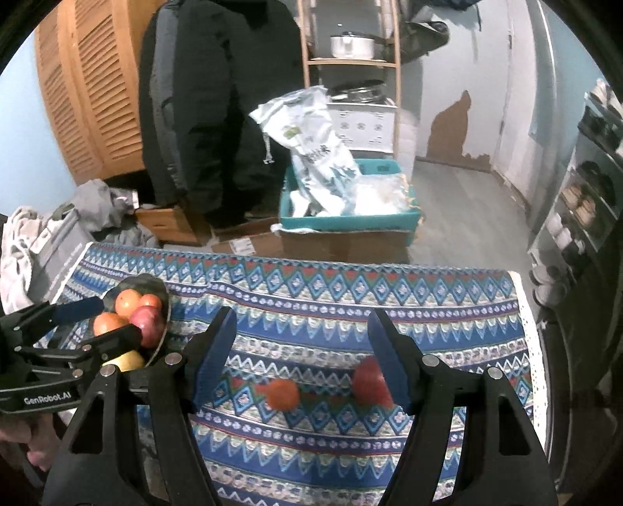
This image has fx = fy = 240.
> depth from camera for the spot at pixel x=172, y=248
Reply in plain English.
1.046 m from the camera.
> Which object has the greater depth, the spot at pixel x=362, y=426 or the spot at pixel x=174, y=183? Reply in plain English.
Looks like the spot at pixel x=174, y=183.
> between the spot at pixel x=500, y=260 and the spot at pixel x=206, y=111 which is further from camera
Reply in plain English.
I think the spot at pixel x=500, y=260.
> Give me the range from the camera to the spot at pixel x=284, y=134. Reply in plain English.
That's 0.518 m.
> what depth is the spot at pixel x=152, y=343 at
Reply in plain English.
About 0.313 m from the camera.
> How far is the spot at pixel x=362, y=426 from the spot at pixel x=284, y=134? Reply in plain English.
roughly 0.586 m
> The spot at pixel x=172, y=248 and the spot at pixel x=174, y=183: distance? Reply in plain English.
About 0.468 m, straight-line.
